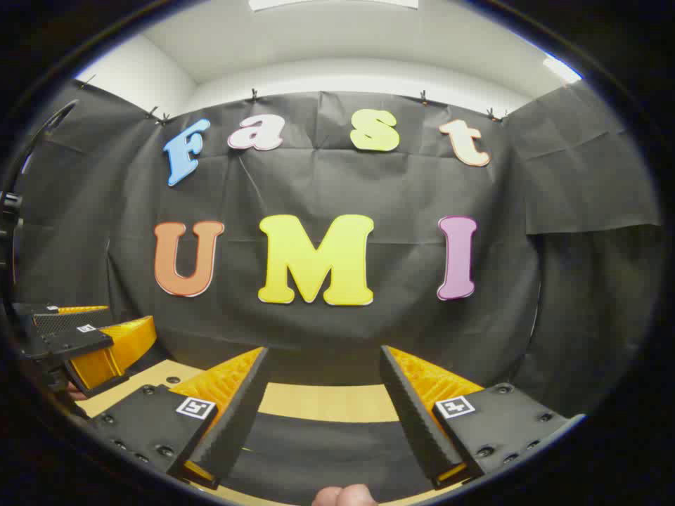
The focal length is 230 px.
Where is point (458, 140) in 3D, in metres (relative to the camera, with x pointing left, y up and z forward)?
(-0.535, 0.554, 0.768)

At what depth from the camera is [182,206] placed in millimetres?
684

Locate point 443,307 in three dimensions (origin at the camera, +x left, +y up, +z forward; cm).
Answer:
(-35.5, -20.3, 67.7)

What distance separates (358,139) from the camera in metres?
0.76

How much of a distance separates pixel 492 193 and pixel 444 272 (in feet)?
1.45

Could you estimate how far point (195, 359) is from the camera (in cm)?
62.1

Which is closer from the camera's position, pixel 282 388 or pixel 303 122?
pixel 282 388

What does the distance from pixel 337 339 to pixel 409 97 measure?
1212mm

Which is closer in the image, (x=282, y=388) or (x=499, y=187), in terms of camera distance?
(x=282, y=388)

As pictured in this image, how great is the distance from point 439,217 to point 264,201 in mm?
601

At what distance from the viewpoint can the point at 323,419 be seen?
44.7cm

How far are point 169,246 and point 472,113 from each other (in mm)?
1544

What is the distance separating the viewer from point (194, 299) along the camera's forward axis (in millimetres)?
645

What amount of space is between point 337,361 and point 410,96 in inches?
51.52

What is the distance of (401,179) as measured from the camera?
0.74m

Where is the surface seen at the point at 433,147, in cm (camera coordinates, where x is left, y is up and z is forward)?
(-39.0, 47.8, 76.0)

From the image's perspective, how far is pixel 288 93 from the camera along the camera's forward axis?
754mm

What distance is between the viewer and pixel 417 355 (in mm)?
662

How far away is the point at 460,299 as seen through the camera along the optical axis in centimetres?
68.2

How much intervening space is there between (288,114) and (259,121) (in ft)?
0.40
